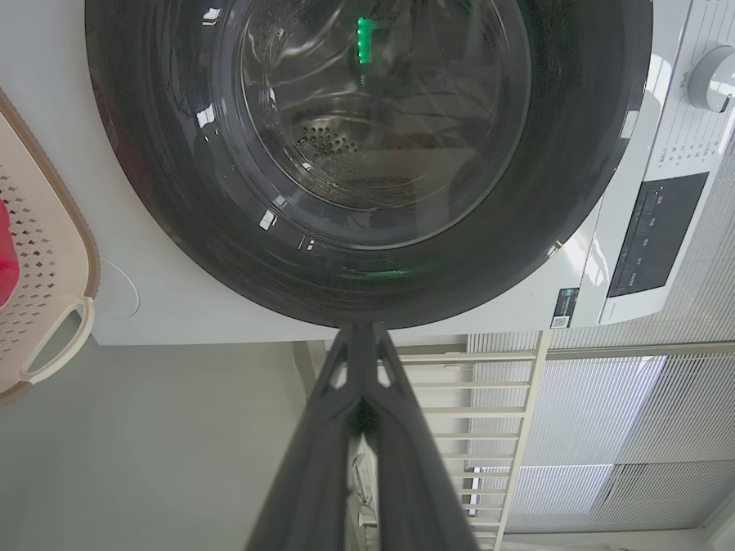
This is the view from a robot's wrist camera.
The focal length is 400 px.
If you measured straight from the point at x=495, y=251 to the point at x=56, y=78 with a ruler, what would you get? Answer in a sentence.
Taking depth into account, the point at x=495, y=251 and the point at x=56, y=78 are 460 mm apart.
Distance of the point at x=495, y=251 from camera < 700 mm? Yes or no?
yes
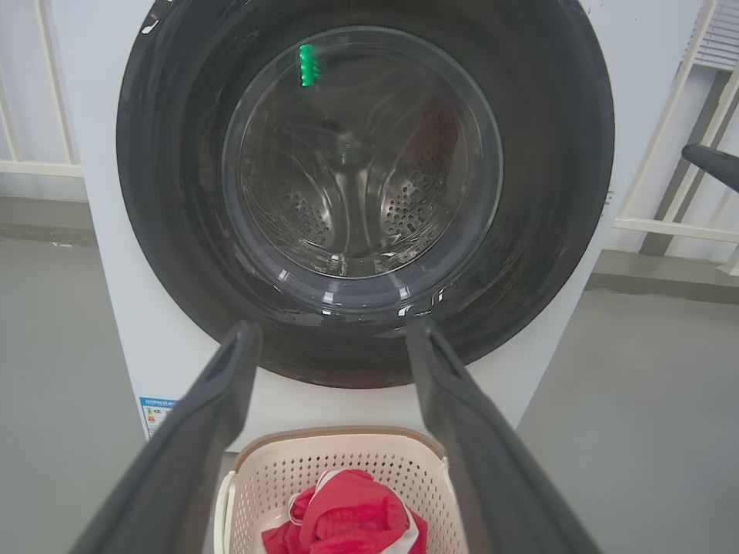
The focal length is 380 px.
If you measured straight from the point at x=515, y=321 to the point at x=689, y=117 with a ruler, what would you get? Answer in a sentence.
Taking depth into account, the point at x=515, y=321 and the point at x=689, y=117 are 1340 mm apart.
Distance of the point at x=578, y=63 from camera < 800 mm? Yes or no?
yes
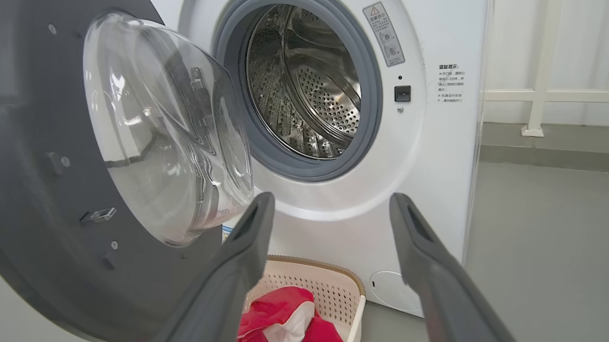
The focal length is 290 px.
If you measured straight from the point at x=111, y=314 to the point at x=531, y=164 with a ruler, what would you get? Answer in a sentence.
Taking depth into account, the point at x=111, y=314 and the point at x=531, y=164 are 1161 mm apart.
Distance of the point at x=393, y=286 from camera < 900 mm? Yes or no?
yes
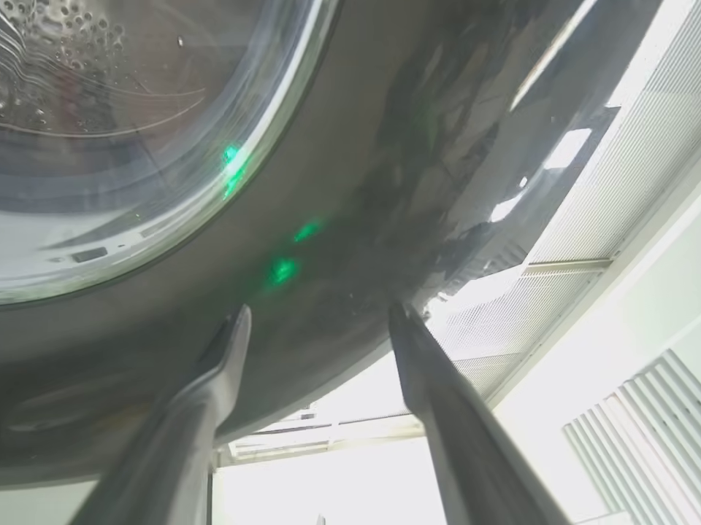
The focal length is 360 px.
If you measured straight from the point at x=574, y=257 to the point at x=668, y=408 with a ruler, what would you get? Answer in a sentence.
Taking depth into account, the point at x=574, y=257 and the point at x=668, y=408 are 792 mm apart.
Distance of the point at x=592, y=224 from camera < 1000 mm? Yes or no?
no
